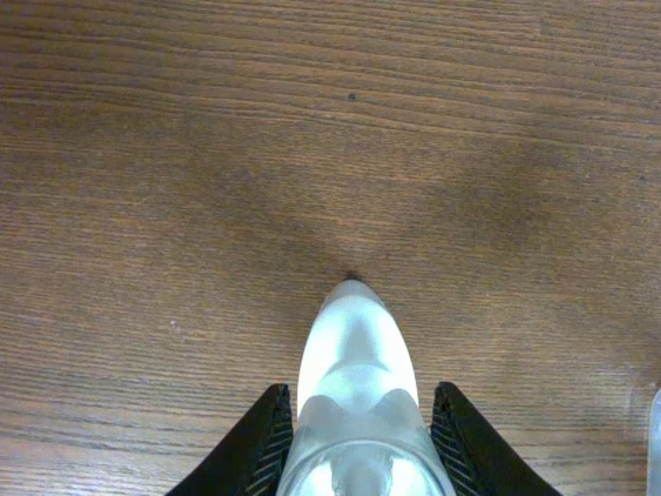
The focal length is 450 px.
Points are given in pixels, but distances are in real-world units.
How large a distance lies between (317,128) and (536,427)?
0.579 ft

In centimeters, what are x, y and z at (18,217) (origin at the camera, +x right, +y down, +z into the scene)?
(-15.2, -1.5, 23.0)

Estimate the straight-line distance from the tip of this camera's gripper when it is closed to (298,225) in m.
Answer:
0.131

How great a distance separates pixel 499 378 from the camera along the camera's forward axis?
20.5 cm

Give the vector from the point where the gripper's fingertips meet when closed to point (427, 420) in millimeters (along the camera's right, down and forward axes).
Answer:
(39, 48, 113)

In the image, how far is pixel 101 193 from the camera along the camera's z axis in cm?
22.7

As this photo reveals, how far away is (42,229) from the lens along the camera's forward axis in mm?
229

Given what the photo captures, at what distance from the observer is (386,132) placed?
0.213m

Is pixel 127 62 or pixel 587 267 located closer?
pixel 587 267

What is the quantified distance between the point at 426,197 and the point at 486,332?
70 mm

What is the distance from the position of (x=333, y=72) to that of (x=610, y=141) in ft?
0.450

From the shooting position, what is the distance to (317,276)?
215 mm

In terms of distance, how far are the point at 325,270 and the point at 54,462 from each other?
6.32 inches

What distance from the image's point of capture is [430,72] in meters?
0.212

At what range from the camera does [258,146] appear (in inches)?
8.64

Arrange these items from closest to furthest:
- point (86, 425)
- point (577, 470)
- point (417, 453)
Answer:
point (417, 453) → point (577, 470) → point (86, 425)

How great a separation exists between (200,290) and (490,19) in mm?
192

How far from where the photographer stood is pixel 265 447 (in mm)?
72

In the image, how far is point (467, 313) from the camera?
207 mm

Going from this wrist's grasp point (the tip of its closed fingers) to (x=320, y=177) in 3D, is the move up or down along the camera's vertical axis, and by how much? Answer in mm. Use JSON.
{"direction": "up", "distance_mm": 68}

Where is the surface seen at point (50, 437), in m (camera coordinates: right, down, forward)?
(-0.135, 0.092, 0.226)

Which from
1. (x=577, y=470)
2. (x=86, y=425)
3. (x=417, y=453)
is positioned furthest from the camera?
(x=86, y=425)

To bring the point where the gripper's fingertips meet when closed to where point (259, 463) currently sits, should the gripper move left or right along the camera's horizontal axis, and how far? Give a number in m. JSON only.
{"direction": "left", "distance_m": 0.018}

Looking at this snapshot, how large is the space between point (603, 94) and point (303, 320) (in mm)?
180

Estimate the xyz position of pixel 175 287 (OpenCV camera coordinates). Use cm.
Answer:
(-7.4, 1.9, 22.2)
